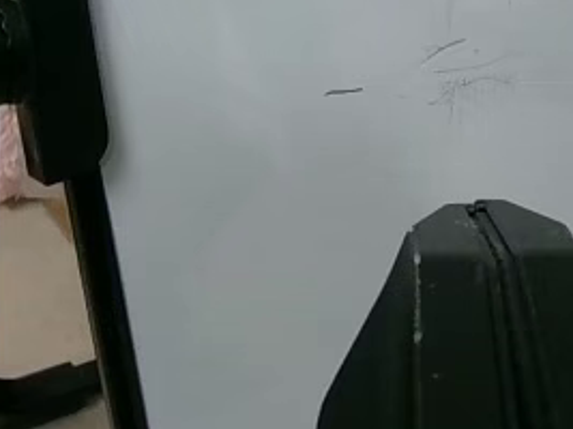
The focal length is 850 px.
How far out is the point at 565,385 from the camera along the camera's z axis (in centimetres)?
6.2

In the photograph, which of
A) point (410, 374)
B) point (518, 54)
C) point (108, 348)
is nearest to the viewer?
point (410, 374)

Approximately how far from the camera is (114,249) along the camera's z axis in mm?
127

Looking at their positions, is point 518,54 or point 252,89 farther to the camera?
point 518,54

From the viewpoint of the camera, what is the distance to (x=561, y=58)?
0.511 feet

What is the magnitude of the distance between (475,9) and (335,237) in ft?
0.155

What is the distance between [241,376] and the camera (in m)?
0.138

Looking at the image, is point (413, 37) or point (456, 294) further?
point (413, 37)

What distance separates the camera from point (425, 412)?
62 mm

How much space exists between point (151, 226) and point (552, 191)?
78 mm

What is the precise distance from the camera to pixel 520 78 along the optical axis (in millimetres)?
152

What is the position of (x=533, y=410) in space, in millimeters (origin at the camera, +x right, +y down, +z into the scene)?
(18, 14, 61)

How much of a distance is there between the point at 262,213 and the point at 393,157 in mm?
25

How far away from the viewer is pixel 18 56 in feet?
0.371

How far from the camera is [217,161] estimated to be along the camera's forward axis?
0.428 ft

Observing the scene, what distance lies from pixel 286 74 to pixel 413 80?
0.077 feet

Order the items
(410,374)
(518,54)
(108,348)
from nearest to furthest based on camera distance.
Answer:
(410,374), (108,348), (518,54)

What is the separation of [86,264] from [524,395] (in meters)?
0.080

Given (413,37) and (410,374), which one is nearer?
(410,374)

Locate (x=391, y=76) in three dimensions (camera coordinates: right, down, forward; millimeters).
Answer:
(18, -23, 140)

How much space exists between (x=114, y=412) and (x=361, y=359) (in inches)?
2.80

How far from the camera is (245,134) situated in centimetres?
13.1

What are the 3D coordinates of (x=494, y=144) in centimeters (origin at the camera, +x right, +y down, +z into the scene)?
(3.8, -1.3, 15.2)
